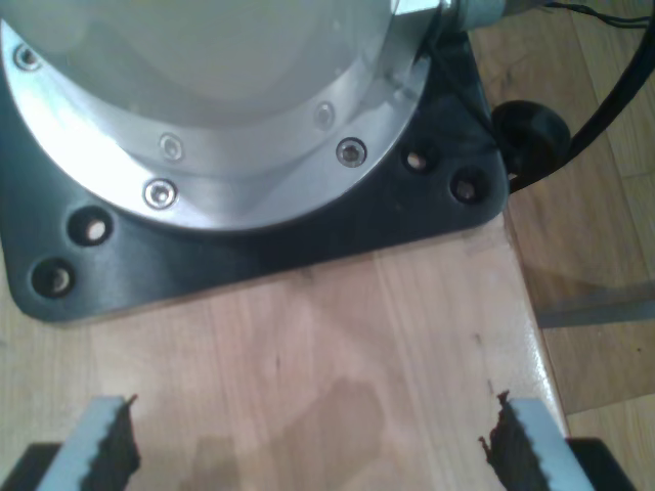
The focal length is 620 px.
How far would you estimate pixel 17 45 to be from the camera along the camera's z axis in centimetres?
17.6

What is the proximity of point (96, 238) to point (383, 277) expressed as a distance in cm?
8.5

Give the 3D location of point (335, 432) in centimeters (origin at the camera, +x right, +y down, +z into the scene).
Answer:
(0.2, 5.3, 18.2)

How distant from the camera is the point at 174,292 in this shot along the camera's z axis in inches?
7.09

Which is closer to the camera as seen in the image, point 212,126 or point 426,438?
point 212,126

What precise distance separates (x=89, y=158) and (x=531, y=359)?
0.461ft

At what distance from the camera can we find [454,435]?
0.185m

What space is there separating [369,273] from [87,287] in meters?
0.082

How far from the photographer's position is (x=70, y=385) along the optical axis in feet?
0.584

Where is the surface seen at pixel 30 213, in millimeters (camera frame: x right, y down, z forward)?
(-85, -10, 179)

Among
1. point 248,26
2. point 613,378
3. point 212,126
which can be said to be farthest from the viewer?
point 613,378

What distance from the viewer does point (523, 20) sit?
1.045m

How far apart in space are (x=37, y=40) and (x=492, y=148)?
13.2cm

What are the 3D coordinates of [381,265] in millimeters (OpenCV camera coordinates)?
(16, 5, 190)

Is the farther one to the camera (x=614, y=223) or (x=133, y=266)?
(x=614, y=223)

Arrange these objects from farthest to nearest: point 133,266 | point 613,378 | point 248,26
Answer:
point 613,378 → point 133,266 → point 248,26

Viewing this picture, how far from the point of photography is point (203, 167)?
0.557 feet

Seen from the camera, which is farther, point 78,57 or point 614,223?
point 614,223

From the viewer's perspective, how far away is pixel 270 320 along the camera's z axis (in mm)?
185

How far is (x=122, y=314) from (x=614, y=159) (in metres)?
1.020

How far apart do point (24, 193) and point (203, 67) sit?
0.089 meters

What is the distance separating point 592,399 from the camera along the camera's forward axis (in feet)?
3.225

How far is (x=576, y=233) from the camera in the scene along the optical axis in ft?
3.332
